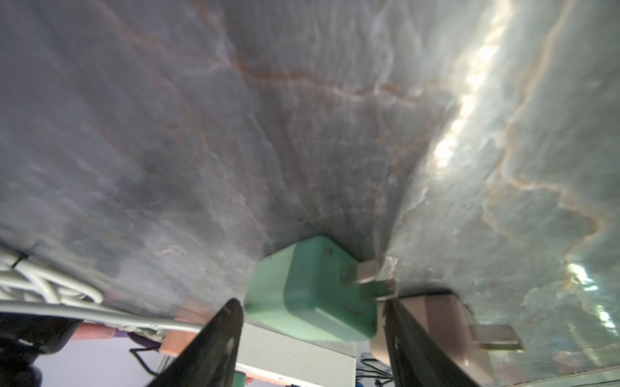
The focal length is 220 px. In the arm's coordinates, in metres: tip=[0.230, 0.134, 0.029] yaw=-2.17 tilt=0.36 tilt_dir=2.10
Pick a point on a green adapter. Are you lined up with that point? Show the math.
Green adapter: pixel (304, 297)
Spot straight below the gripper: (319, 266)
Gap right in the picture: about -0.003 m
Gap up in the picture: about 0.024 m, ignoring height (the point only appears below the landing spot because of the viewpoint)
Picture right, in the arm's axes = (cos(yaw), sin(yaw)) = (cos(-2.17), sin(-2.17)) = (-0.564, -0.826)
Picture up, in the arm's axes = (-sin(yaw), cos(yaw)) = (0.826, -0.564)
Move = gap right * picture right + gap up * picture up = -0.003 * (-0.564, -0.826) + 0.024 * (0.826, -0.564) = (0.022, -0.011) m
New position = tip + move = (0.230, 0.134) + (0.022, -0.011) = (0.252, 0.123) m
Distance to move = sqrt(0.022^2 + (-0.011)^2) = 0.025 m
Lined up (within 0.02 m)? 0.025 >= 0.02, so no
